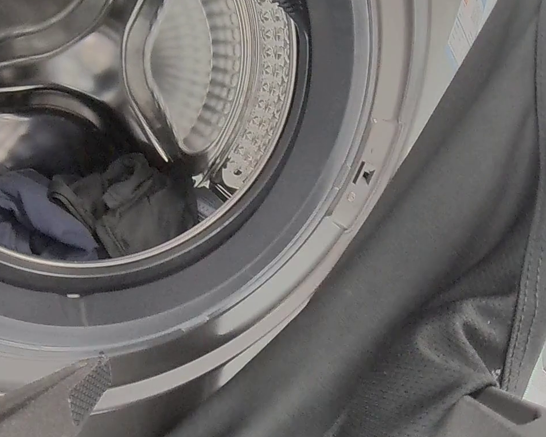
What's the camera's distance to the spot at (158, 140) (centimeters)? About 40.4 centimeters.
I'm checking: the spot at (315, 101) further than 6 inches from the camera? Yes.
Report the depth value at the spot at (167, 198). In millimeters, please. About 312 millimeters.
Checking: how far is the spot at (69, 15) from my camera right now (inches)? About 10.2 inches.
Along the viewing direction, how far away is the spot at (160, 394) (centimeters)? About 23.1 centimeters.
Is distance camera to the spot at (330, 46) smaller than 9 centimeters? No.
